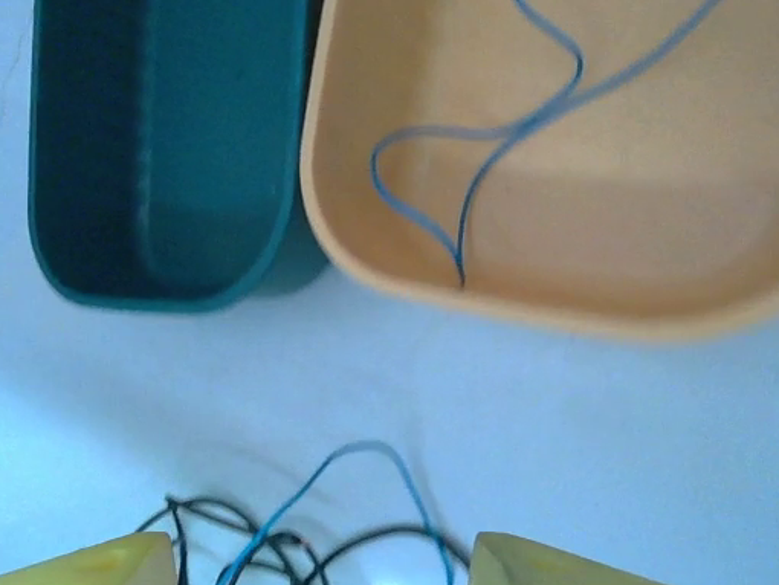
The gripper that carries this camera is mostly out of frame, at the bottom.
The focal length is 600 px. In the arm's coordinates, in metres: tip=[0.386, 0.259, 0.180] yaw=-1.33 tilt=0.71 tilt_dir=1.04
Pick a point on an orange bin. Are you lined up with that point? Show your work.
Orange bin: at (685, 295)
Spot straight below the gripper: (541, 436)
Error right in the image ≈ 0.048 m
Error up in the image ≈ 0.052 m
Image right, in the arm's axes = (cos(yaw), sin(yaw)) = (cos(-1.33), sin(-1.33)) = (0.238, -0.971)
Image up, in the arm's axes = (-sin(yaw), cos(yaw)) = (0.971, 0.238)
Move = error right × image right + error up × image up = 0.048 × (0.238, -0.971) + 0.052 × (0.971, 0.238) = (0.062, -0.034) m
New position = tip + move = (0.386, 0.259) + (0.062, -0.034) = (0.448, 0.225) m
Length of the move = √(0.062² + (-0.034)²) = 0.071 m
Lined up (within 0.02 m)? 0.071 ≥ 0.02, so no
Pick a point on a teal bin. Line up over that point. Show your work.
Teal bin: at (158, 150)
Spot straight below the gripper: (541, 436)
Error right in the image ≈ -0.207 m
Error up in the image ≈ 0.146 m
Image right, in the arm's axes = (cos(yaw), sin(yaw)) = (cos(-1.33), sin(-1.33)) = (0.238, -0.971)
Image up, in the arm's axes = (-sin(yaw), cos(yaw)) = (0.971, 0.238)
Move = error right × image right + error up × image up = -0.207 × (0.238, -0.971) + 0.146 × (0.971, 0.238) = (0.092, 0.236) m
New position = tip + move = (0.386, 0.259) + (0.092, 0.236) = (0.478, 0.495) m
Length of the move = √(0.092² + 0.236²) = 0.253 m
Already lined up (within 0.02 m)? 0.253 ≥ 0.02, so no
